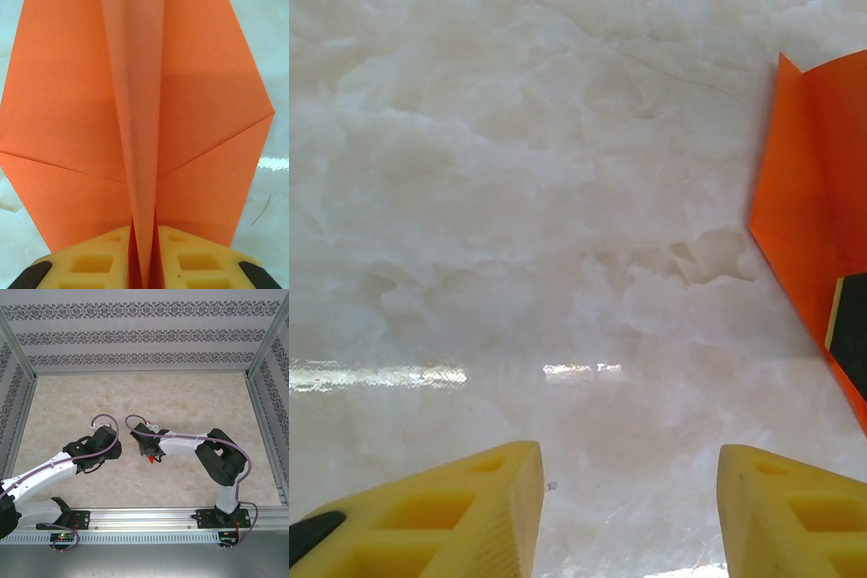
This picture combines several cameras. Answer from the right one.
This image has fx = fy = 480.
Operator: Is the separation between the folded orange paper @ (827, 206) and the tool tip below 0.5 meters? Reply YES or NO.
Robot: YES
